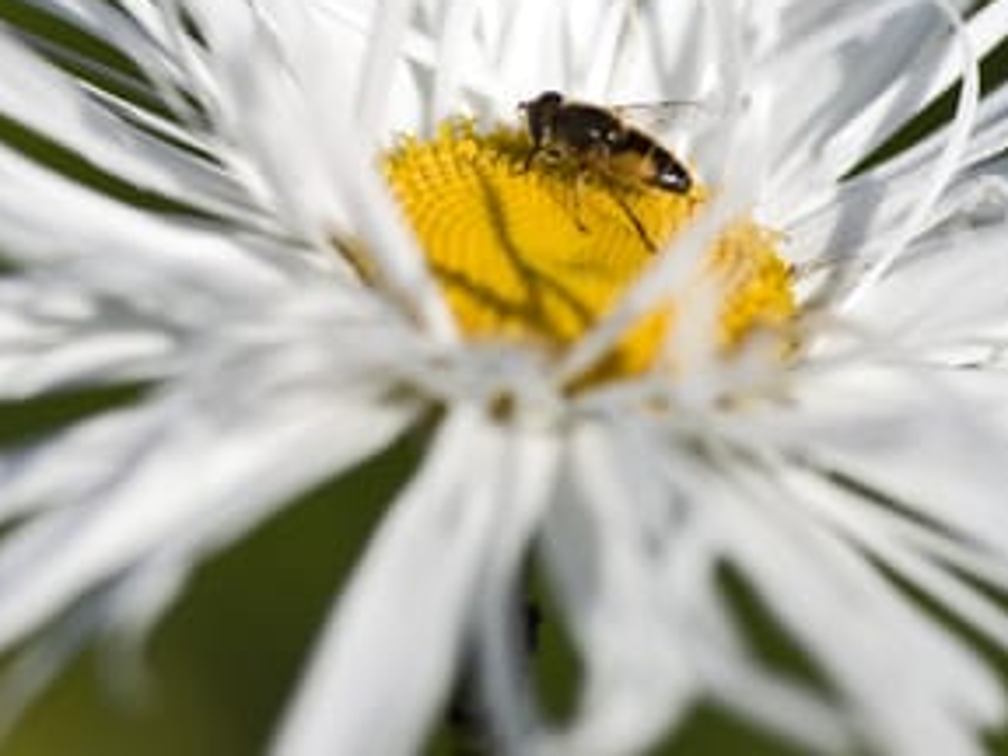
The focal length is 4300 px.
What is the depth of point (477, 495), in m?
0.201
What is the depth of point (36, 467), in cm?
19.5
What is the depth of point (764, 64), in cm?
24.4
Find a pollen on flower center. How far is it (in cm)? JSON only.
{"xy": [572, 250], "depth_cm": 22.5}
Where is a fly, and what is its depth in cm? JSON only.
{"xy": [600, 152], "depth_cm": 23.3}
